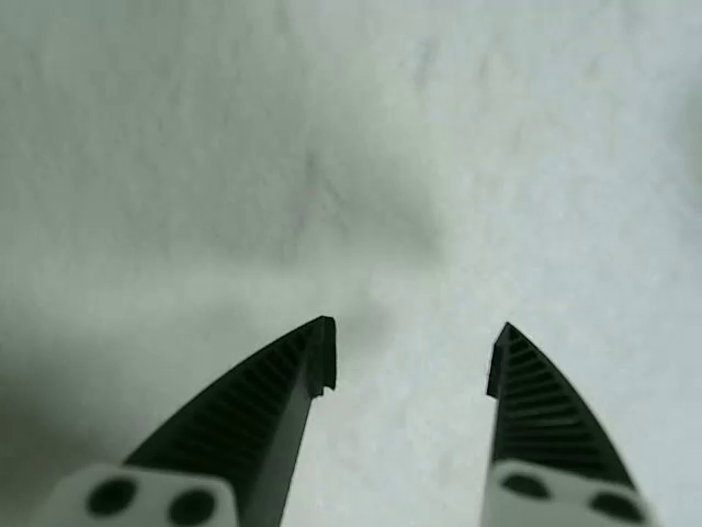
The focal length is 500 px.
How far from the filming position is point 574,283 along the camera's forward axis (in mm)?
160

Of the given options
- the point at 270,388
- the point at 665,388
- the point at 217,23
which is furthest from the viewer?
the point at 665,388

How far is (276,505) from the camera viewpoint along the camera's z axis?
0.305 ft

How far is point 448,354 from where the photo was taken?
15.8cm

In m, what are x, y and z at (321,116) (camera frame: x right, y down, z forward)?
(-0.007, -0.040, 0.142)

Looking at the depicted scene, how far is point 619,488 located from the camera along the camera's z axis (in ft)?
0.246

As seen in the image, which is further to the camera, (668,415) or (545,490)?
(668,415)

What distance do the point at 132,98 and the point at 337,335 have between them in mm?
88

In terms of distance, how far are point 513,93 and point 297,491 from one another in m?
0.139

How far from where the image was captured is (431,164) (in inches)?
5.83

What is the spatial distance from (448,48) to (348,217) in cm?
5.6

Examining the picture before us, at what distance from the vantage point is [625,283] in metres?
0.163

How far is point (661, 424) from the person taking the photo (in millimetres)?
173

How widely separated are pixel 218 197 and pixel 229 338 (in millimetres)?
42

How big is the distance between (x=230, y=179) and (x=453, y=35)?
0.249 ft

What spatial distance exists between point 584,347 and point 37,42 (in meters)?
0.183

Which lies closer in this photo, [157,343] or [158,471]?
[158,471]

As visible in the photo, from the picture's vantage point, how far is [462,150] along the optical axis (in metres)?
0.149

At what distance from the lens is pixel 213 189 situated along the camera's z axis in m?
0.140

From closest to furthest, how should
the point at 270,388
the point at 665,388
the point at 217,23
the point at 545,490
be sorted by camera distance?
the point at 545,490 < the point at 270,388 < the point at 217,23 < the point at 665,388

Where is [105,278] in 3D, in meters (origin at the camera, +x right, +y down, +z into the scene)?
(-0.067, 0.006, 0.140)

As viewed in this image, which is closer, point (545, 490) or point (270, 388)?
point (545, 490)

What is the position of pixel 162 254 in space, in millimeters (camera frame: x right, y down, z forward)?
(-51, -1, 141)
